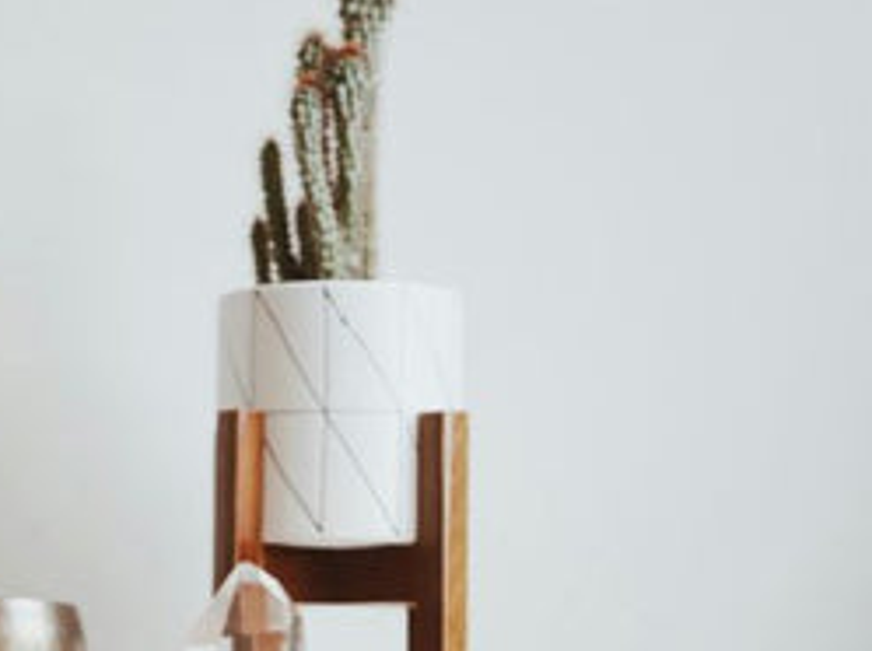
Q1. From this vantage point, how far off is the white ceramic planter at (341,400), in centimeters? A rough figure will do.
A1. Somewhere near 118 cm.

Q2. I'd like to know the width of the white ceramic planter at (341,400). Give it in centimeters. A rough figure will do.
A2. About 9 cm.

